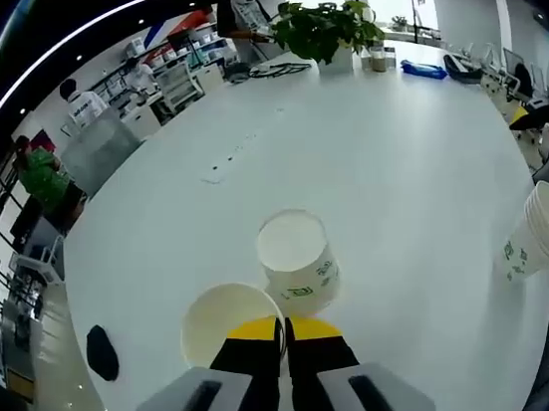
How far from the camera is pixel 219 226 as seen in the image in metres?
0.291

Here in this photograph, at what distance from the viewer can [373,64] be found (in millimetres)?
571

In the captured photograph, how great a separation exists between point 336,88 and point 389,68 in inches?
12.90

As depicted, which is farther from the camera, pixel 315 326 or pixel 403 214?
pixel 403 214

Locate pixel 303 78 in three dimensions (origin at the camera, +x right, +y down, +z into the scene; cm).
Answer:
(10.1, -46.3, 65.8)

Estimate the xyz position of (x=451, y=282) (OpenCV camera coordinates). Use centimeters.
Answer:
(18.2, 7.6, 14.8)

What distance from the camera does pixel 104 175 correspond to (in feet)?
3.088

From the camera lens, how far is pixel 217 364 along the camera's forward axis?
0.059m

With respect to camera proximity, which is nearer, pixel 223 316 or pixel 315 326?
pixel 315 326

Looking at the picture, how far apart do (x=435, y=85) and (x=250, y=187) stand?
2.176ft

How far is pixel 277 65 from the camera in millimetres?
906

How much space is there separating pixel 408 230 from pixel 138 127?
9.154 ft

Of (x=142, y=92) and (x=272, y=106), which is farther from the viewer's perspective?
(x=142, y=92)

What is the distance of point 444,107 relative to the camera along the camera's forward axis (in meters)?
0.343

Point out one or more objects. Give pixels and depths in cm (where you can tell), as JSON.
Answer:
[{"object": "potted plant", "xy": [326, 29]}, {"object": "round white table", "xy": [395, 179], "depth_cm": 25.4}, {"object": "white paper cup", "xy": [226, 320], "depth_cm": 11.7}]

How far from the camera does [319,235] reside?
0.469ft

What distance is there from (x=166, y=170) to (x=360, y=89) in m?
0.554

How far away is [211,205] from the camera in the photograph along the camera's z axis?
32.5 cm
